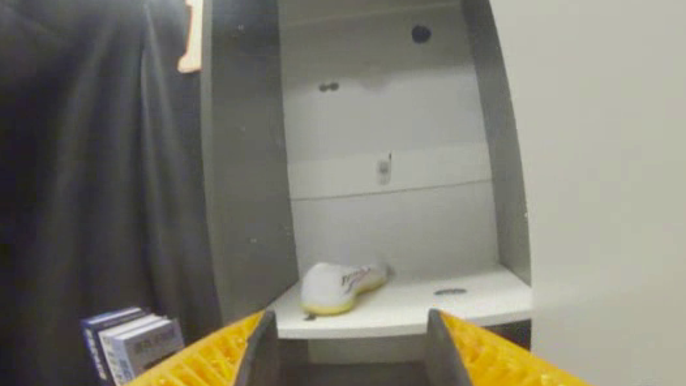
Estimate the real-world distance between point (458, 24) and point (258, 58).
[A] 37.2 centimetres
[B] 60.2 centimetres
A
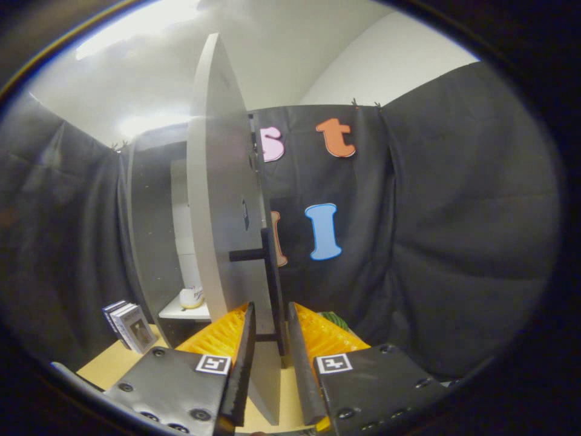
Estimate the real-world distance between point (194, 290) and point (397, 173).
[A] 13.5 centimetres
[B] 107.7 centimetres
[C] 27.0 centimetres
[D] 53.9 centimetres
B
